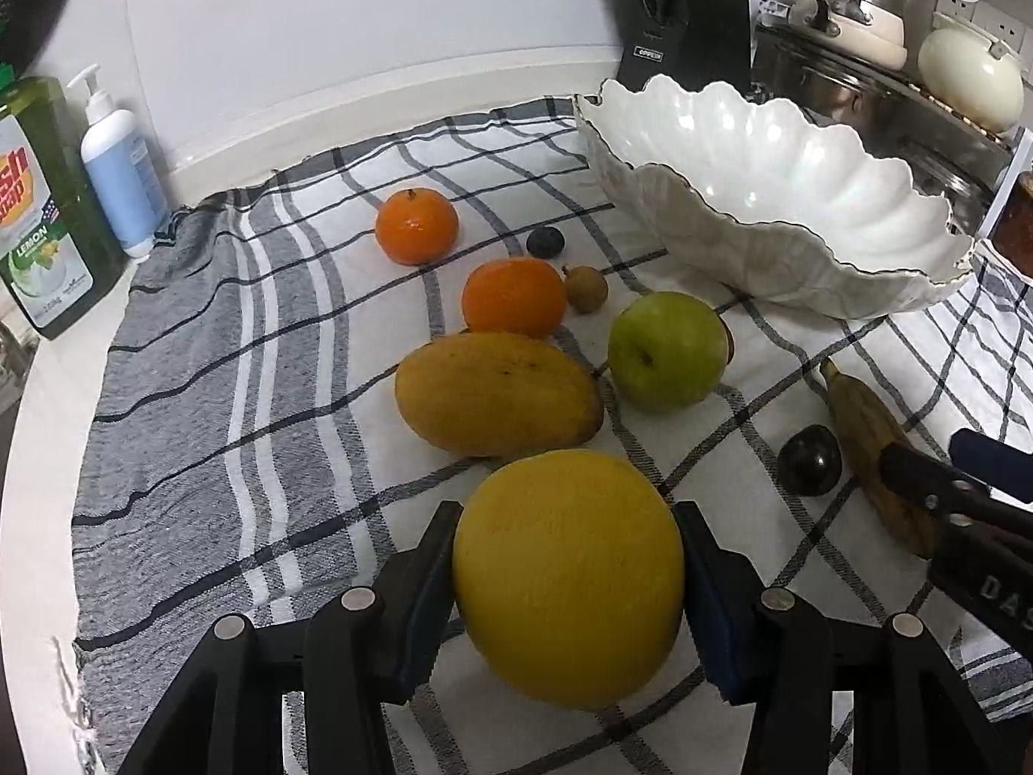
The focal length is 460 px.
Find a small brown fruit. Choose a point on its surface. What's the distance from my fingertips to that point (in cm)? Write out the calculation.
Where the fingertips would meet: at (566, 513), depth ≈ 13.1 cm
Small brown fruit: at (586, 287), depth ≈ 21.9 cm
Ahead = object depth - fingertip depth = 21.9 - 13.1 = 8.8 cm
Right of the fingertips ≈ 1.0 cm
Down from the fingertips ≈ -8.5 cm
Distance = √(ahead² + right² + down²) = √(8.8² + 1.0² + (-8.5)²) = 12.3 cm
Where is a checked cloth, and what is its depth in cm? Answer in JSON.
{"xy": [253, 474], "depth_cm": 16.1}
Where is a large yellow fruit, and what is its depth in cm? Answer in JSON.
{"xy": [570, 562], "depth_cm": 8.2}
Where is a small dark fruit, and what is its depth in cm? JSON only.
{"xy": [807, 460], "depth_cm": 16.3}
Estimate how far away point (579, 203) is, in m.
0.298
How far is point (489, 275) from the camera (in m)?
0.187
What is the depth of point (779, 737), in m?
0.042
